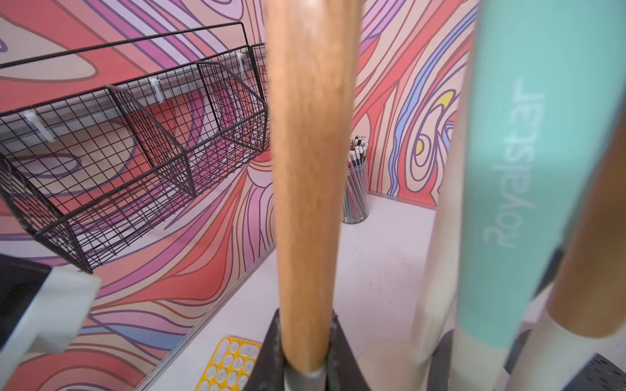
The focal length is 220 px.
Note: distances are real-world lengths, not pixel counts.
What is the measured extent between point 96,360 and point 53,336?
1.235ft

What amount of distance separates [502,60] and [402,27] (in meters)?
0.51

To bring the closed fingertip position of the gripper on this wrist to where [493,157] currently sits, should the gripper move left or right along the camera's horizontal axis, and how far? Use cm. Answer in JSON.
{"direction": "right", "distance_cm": 3.8}

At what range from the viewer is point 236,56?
38.6 centimetres

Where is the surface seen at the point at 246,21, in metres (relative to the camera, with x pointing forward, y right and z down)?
(0.423, -0.107, -0.314)

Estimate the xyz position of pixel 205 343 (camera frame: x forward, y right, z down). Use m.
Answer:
(0.393, -0.174, 0.249)

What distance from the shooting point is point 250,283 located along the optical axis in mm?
475

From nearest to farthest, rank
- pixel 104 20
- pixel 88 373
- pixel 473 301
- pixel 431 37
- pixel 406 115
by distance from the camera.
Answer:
1. pixel 473 301
2. pixel 104 20
3. pixel 88 373
4. pixel 431 37
5. pixel 406 115

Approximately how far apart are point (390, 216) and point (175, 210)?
1.547ft

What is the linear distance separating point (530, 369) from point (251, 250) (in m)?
0.52

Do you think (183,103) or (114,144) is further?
(183,103)

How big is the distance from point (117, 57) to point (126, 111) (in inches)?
2.79

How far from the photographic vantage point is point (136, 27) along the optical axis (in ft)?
0.98

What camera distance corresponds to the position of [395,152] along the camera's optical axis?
0.56 metres

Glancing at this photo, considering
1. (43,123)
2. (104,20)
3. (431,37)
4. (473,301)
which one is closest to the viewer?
(473,301)

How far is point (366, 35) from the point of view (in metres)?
0.47

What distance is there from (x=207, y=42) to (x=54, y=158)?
0.873ft

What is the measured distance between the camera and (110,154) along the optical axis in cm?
29.6

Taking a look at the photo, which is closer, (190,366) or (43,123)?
(43,123)

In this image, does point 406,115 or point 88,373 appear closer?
point 88,373

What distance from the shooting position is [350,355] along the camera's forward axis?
0.219ft

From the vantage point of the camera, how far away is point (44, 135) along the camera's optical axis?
239mm

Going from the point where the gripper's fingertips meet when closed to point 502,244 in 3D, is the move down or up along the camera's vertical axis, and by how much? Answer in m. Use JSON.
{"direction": "up", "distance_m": 0.040}

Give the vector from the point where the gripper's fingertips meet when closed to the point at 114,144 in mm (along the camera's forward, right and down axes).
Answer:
(201, -255, -114)

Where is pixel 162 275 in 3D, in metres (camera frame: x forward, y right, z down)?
(0.402, -0.257, 0.139)

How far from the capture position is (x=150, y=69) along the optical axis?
32.1 centimetres

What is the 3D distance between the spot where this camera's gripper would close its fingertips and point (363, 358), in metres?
0.31
